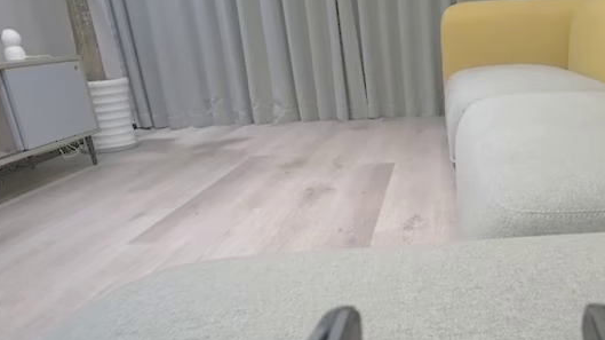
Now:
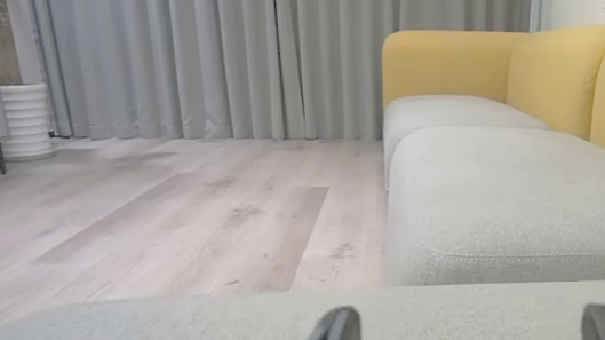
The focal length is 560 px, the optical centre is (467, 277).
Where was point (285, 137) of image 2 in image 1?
[349, 118]
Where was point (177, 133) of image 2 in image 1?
[248, 119]
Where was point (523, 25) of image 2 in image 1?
out of view
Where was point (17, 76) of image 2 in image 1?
[101, 71]
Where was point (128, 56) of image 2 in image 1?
[199, 47]
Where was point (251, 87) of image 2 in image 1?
[314, 70]
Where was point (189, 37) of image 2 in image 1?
[254, 24]
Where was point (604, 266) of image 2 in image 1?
out of view
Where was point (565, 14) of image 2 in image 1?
out of view
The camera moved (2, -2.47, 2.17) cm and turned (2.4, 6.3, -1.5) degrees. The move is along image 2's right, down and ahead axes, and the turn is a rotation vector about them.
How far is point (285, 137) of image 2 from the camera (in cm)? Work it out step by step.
Match in image 1: (349, 118)
Lens distortion: small
Without the rotation = (349, 118) rotated by (-2.4, -6.3, 1.5) degrees = (289, 135)
Shift in x = 289 - 285 = 4 px, too small to triangulate
Estimated depth ≈ 355.7 cm
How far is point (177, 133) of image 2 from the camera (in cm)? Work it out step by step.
Match in image 1: (248, 119)
Lens distortion: small
Without the rotation = (248, 119) rotated by (-2.4, -6.3, 1.5) degrees = (181, 130)
Shift in x = 181 - 177 = 4 px, too small to triangulate
Estimated depth ≈ 347.4 cm
